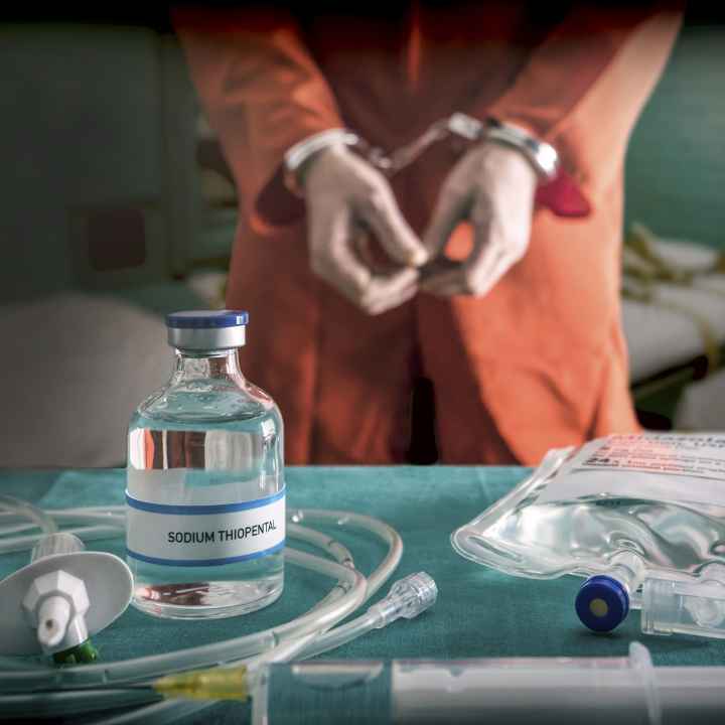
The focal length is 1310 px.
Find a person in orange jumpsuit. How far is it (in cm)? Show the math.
Location: (443, 322)
Edges: (395, 8), (483, 459)
Size in the image = sqrt((483 - 395)**2 + (459 - 8)**2) = 460 px
Physical size ~ 46.0 cm
Distance from the camera = focal length * physical size / size in the image = 1310 * 46.0 / 460 = 131.0 cm
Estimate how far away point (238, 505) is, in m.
0.73
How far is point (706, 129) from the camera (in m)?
1.31
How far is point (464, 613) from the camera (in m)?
0.75
